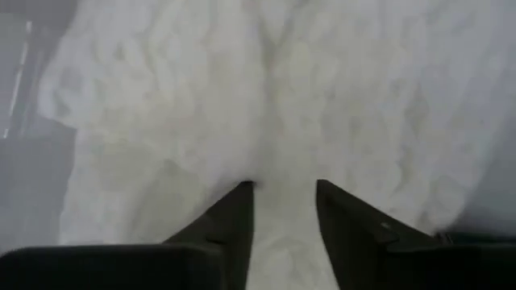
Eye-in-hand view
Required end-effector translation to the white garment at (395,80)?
64 millimeters right, 42 millimeters up and 50 millimeters forward to reach the white garment.

